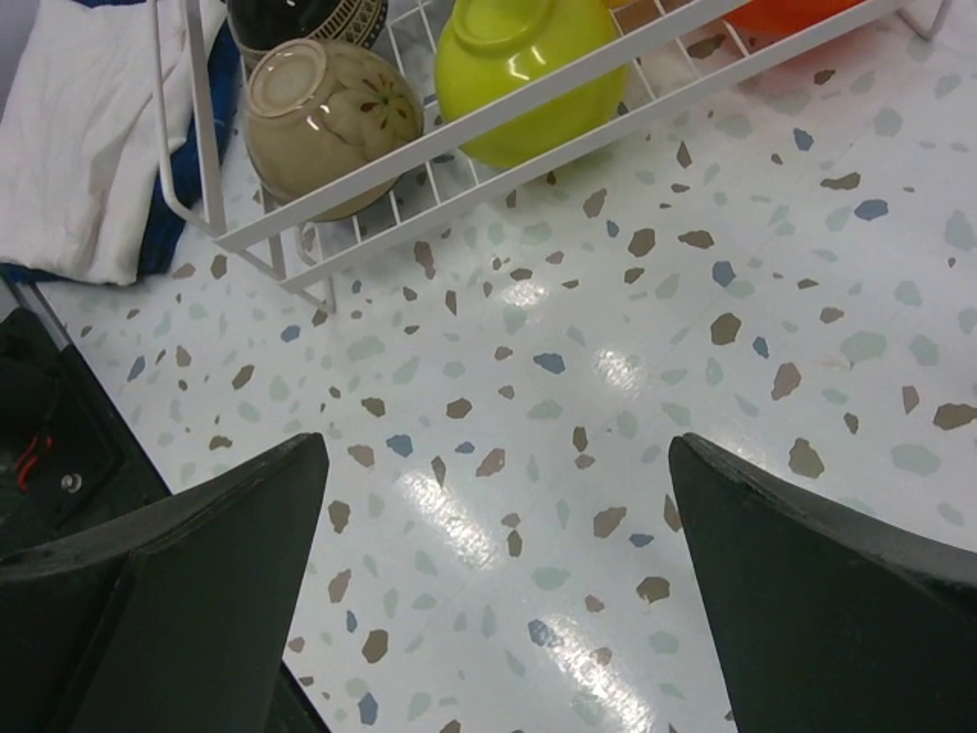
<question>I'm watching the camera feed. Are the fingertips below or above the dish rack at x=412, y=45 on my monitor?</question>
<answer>Below.</answer>
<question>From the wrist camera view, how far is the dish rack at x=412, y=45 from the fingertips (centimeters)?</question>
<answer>41.2 centimeters.</answer>
